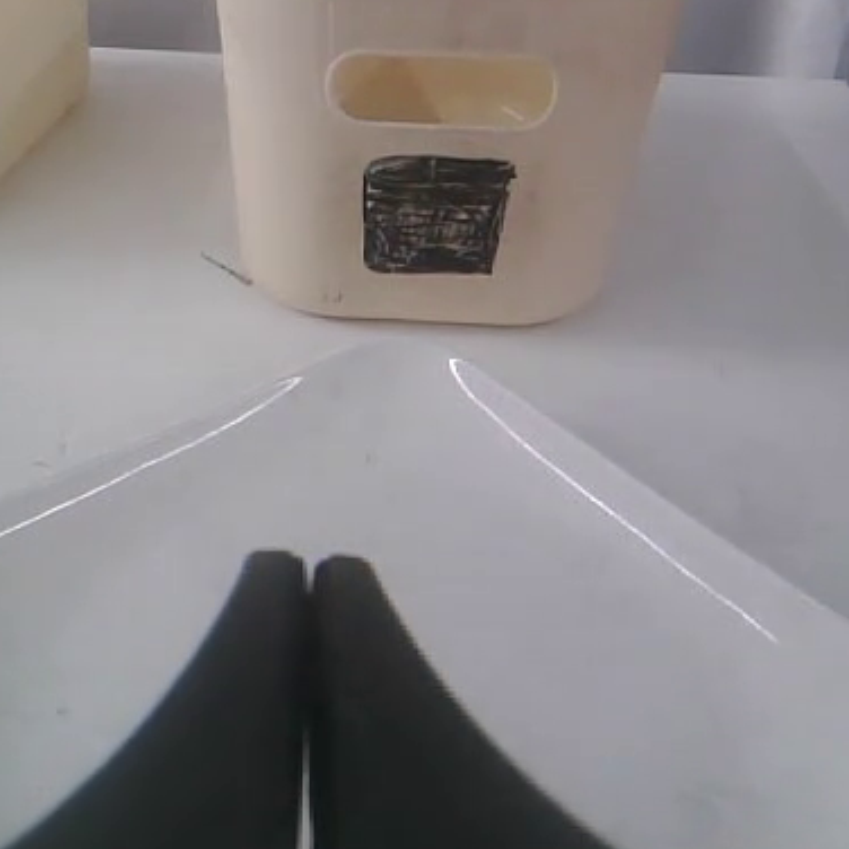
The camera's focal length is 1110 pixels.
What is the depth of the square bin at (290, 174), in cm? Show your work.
Physical span ≈ 15.2 cm
Edge pixels: (224, 68), (655, 91)
Span in pixels = sqrt((655 - 224)^2 + (91 - 68)^2) = 432 px
Depth = focal length * physical span / span in pixels = 1110 * 15.2 / 432 = 39.1 cm
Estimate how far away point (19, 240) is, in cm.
52.9
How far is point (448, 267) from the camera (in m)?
0.44
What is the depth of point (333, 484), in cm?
38.2
